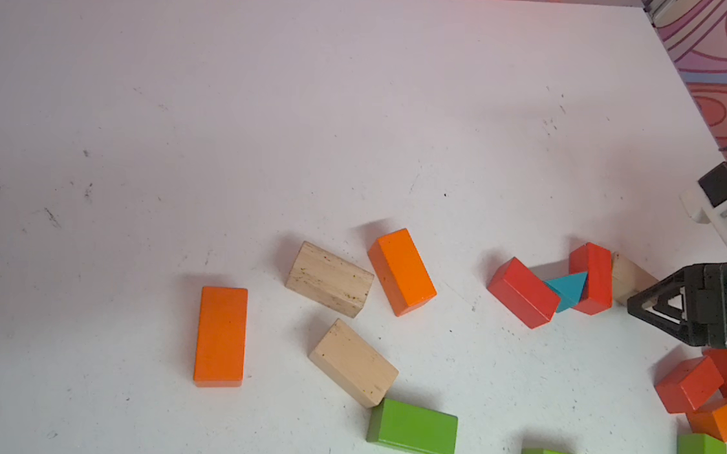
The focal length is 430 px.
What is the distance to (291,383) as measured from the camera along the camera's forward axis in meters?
0.316

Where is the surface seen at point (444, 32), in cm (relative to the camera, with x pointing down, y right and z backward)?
(-20.8, 9.7, -52.5)

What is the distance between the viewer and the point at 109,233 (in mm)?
330

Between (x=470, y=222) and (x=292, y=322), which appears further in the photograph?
(x=470, y=222)

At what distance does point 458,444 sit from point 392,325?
0.104 m

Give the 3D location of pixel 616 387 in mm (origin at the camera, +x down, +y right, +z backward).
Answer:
(146, 248, -387)

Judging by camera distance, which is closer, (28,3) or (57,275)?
(57,275)

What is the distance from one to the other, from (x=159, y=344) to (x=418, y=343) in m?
0.192

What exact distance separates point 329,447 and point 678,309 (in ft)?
1.122

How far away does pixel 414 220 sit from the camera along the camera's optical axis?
0.405 m

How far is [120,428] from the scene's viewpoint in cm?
27.9

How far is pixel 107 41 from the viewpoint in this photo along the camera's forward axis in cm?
39.8

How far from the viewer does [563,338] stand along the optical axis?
394 mm

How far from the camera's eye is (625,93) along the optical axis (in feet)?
1.915

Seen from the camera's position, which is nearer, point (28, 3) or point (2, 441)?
point (2, 441)

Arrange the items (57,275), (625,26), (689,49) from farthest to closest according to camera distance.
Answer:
(689,49), (625,26), (57,275)

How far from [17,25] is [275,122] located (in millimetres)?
198

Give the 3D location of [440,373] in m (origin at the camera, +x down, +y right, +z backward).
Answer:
(0.116, 0.066, -0.349)

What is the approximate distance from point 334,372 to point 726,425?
0.385 meters

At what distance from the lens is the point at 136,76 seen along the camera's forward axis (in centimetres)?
39.1

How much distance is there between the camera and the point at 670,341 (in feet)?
1.407

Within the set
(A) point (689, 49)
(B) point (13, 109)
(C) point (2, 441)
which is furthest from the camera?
(A) point (689, 49)

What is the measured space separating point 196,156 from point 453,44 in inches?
12.44
